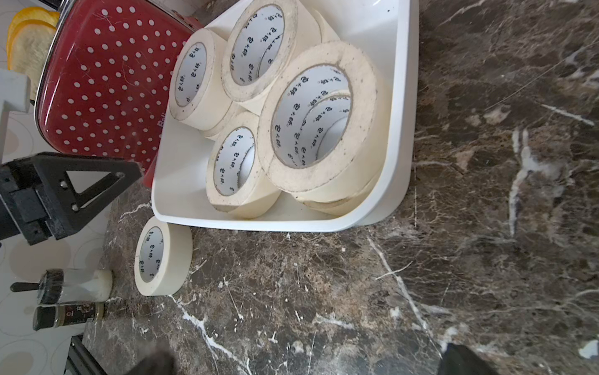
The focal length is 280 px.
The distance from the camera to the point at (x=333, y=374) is 243 millimetres.
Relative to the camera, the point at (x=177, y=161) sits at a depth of 420 millimetres.
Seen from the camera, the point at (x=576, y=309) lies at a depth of 156 millimetres.
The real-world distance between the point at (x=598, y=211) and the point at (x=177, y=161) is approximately 444 millimetres.
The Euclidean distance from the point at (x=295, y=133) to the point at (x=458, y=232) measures 162 millimetres.
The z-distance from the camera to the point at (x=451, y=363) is 86 millimetres.
